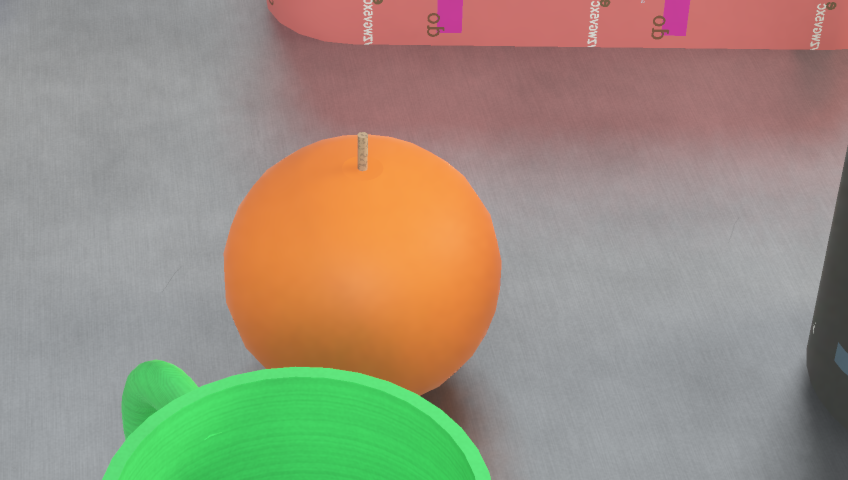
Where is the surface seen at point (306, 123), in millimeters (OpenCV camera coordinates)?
(-37, -37, 592)

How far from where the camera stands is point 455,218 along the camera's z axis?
462mm

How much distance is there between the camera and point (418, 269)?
45.2 centimetres

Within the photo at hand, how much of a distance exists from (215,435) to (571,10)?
277 mm

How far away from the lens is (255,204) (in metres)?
0.468

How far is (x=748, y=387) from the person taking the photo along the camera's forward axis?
50.2 cm

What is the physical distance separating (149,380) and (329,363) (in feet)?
0.226

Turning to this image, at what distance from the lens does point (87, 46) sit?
24.57 inches

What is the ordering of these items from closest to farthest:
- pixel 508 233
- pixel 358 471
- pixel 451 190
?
1. pixel 358 471
2. pixel 451 190
3. pixel 508 233

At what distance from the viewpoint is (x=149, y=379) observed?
0.399m

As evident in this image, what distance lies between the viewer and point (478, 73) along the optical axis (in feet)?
2.023

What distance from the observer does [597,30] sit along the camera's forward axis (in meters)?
0.626

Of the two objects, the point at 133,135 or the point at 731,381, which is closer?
the point at 731,381

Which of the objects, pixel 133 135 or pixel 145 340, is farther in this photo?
pixel 133 135

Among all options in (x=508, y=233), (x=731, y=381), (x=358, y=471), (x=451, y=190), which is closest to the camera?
(x=358, y=471)

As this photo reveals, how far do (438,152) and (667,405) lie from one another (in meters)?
0.127

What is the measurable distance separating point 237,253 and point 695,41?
0.224 m

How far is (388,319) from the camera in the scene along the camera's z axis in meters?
0.452

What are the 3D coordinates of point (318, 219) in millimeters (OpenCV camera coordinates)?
(-26, -5, 454)

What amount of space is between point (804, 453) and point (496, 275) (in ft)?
0.304

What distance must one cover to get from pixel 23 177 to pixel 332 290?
157mm

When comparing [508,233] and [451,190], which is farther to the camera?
[508,233]

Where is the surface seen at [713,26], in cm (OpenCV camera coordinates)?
(9.7, -7.1, 62.6)
